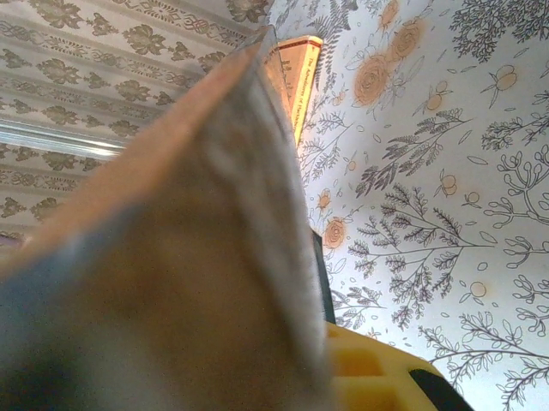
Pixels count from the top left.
Tell me how far into the scene the spot at column 27, row 212 sits, measured from the camera.
734 millimeters
How far back from the lens is the spot at column 124, row 138?
855 millimeters
Find which of the spot at column 443, row 137 and the spot at column 522, row 256 lies farther from the camera.
The spot at column 443, row 137
How far back from the lens is the spot at column 384, row 375?
61 millimeters
